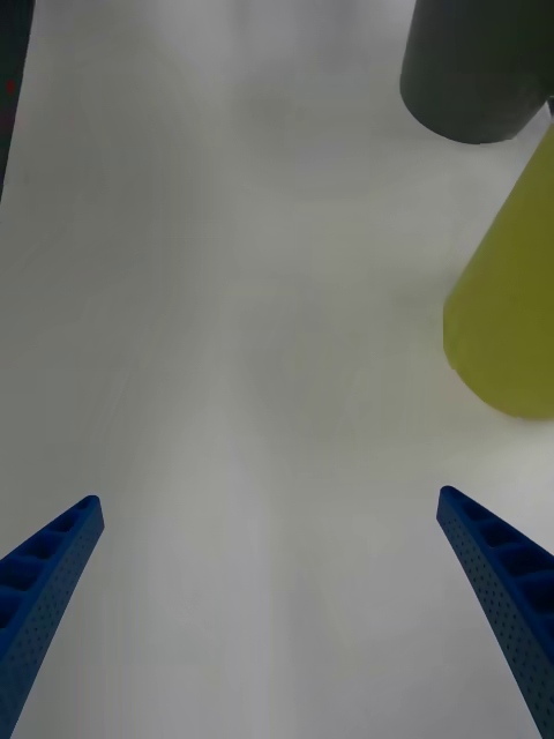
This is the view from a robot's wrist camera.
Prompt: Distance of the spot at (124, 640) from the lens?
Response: 32.6 centimetres

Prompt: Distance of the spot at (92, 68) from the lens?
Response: 51.7 centimetres

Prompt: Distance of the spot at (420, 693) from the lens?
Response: 33.4 centimetres

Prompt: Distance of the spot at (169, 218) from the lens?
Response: 44.6 centimetres

